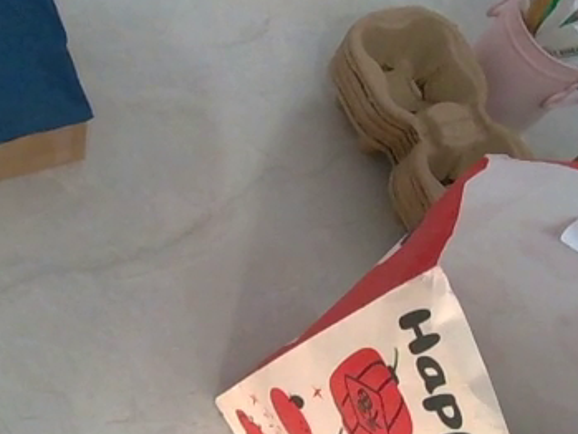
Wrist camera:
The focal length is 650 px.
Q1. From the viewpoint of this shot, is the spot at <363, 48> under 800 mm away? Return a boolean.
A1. True

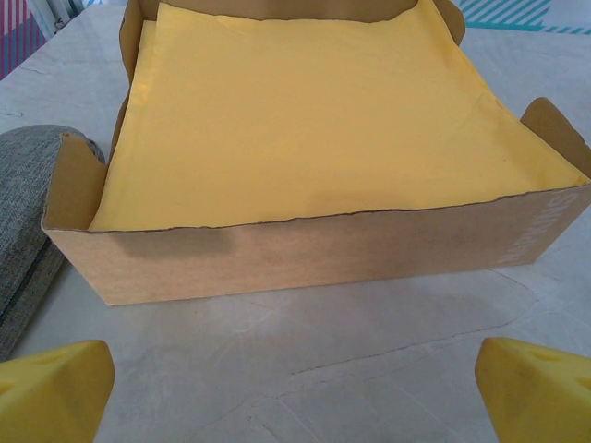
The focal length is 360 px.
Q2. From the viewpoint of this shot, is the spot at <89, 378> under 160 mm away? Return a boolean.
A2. True

